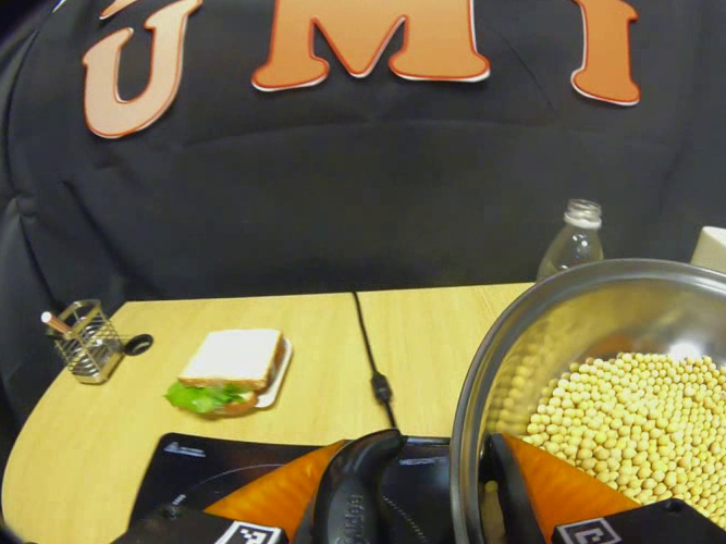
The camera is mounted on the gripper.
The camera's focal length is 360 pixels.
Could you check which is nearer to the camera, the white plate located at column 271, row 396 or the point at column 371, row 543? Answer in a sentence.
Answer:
Depth-wise, of the white plate located at column 271, row 396 and the point at column 371, row 543, the nearer is the point at column 371, row 543.
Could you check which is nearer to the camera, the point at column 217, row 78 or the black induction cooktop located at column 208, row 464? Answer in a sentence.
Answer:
Depth-wise, of the point at column 217, row 78 and the black induction cooktop located at column 208, row 464, the nearer is the black induction cooktop located at column 208, row 464.
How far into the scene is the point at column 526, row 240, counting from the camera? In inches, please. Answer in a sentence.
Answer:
The z-distance from the camera to the point at column 526, row 240 is 22.0 in.
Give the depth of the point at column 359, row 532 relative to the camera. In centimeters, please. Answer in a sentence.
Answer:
The point at column 359, row 532 has a depth from the camera of 6.4 cm.
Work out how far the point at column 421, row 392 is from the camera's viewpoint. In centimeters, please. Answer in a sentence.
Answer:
The point at column 421, row 392 appears at a camera distance of 32.8 cm.
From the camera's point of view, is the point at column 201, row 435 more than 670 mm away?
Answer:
Nope
